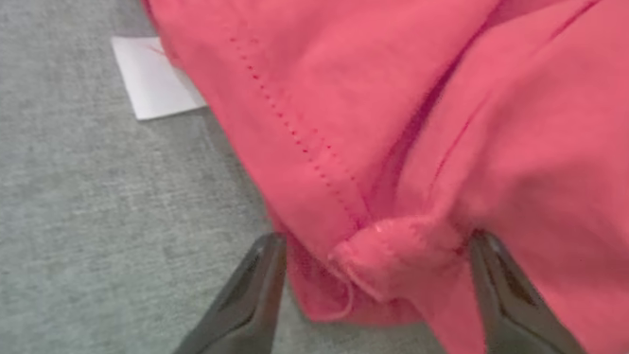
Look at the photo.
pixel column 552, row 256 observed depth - 9.6 centimeters
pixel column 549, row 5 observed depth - 11.9 centimeters
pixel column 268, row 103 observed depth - 11.5 centimeters
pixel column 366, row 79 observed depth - 11.4 centimeters
